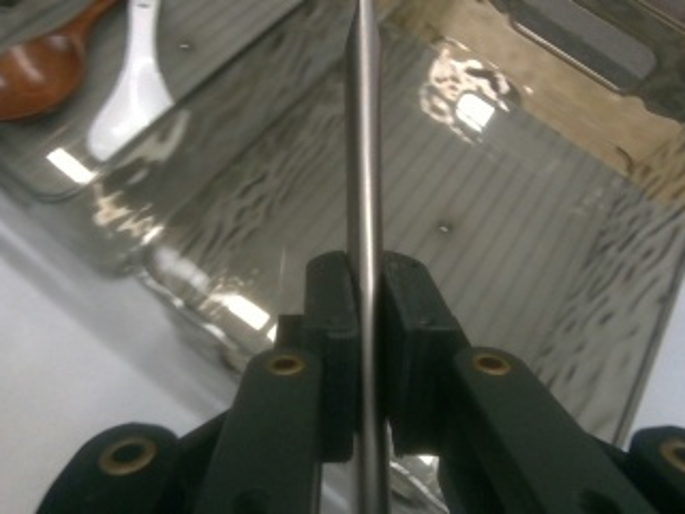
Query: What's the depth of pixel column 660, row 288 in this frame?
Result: 7.1 in.
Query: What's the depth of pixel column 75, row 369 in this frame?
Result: 7.5 in.
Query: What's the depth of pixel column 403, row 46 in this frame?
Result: 11.6 in.
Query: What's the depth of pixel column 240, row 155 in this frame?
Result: 9.1 in.
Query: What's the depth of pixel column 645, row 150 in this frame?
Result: 11.3 in.
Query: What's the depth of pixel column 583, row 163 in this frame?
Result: 11.4 in.
